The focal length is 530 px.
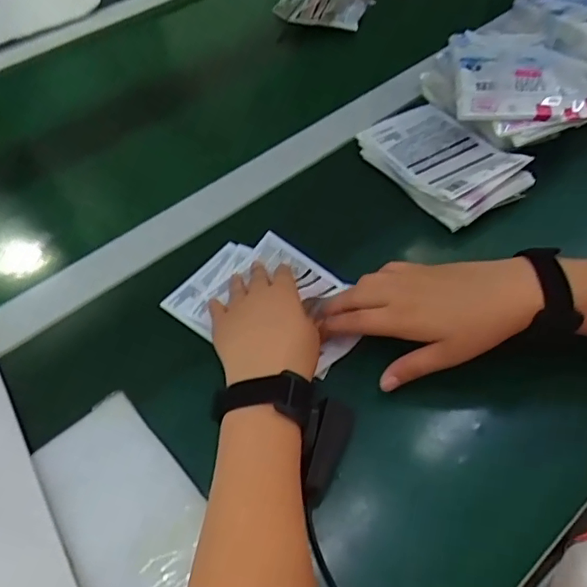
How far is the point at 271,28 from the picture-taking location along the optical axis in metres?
0.797

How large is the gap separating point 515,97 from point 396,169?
0.140 m

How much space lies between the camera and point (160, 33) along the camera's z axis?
2.805 ft

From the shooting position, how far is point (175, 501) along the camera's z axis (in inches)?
15.20

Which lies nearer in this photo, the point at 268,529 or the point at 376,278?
the point at 268,529

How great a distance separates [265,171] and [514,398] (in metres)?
0.389

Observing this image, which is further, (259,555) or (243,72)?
(243,72)

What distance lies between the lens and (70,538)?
37.3cm

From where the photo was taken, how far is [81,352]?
1.576ft

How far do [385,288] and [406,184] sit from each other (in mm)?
180

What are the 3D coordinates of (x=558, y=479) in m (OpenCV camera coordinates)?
(0.199, 0.140, 0.407)

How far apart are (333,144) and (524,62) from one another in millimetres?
233

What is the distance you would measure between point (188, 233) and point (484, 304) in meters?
0.305

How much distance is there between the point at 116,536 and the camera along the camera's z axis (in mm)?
375

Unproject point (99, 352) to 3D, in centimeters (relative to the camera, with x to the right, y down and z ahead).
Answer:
(-17.6, 5.3, 48.1)

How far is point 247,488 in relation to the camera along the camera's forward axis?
1.130ft

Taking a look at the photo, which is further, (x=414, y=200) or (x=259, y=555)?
(x=414, y=200)

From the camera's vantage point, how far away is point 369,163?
1.951 feet

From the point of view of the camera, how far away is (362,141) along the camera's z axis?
61.0 centimetres

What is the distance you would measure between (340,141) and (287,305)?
1.045 feet

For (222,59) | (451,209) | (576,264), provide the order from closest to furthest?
(576,264), (451,209), (222,59)

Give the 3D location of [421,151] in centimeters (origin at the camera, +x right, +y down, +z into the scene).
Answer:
(13.9, -15.5, 58.4)

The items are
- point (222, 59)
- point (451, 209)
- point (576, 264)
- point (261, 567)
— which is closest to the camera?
point (261, 567)
